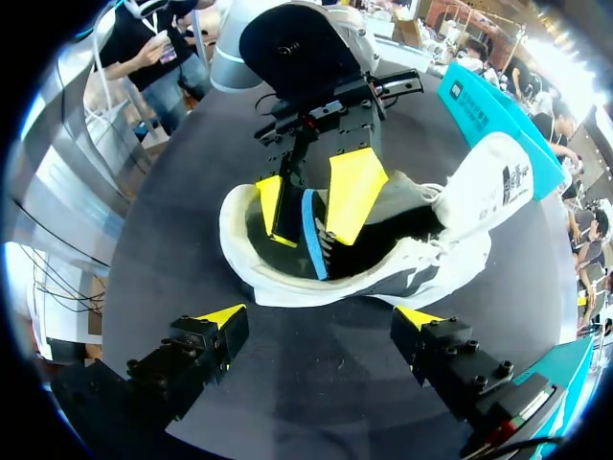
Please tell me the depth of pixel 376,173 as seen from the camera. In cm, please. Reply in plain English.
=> It's 8.8 cm away.
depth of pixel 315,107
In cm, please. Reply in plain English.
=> Looks like 11.7 cm.
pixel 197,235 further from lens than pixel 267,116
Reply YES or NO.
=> NO
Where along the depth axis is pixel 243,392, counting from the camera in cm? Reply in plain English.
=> Somewhere near 15.2 cm.
